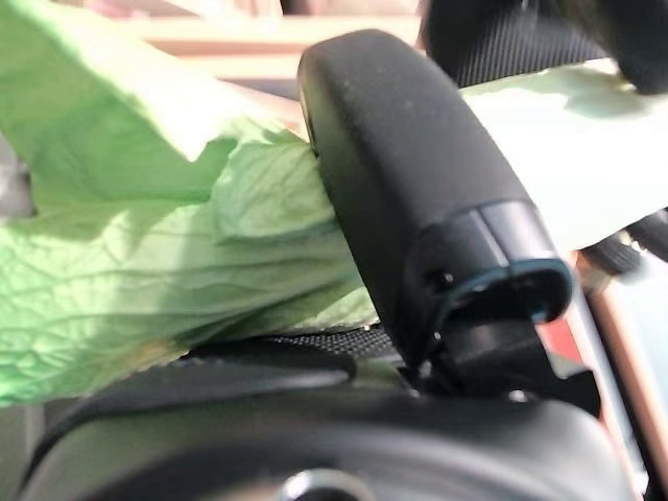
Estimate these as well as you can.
camera depth of the point at (315, 25) - 547 mm
excess range of the point at (218, 71) relative to the point at (501, 367) - 473 mm
camera range to the point at (279, 94) - 572 mm
the point at (278, 92) camera distance - 570 mm
true distance the point at (278, 92) to the point at (279, 94) - 4 mm
the point at (315, 25) → the point at (501, 367) length - 639 mm
the point at (210, 61) z distance from camera - 520 mm
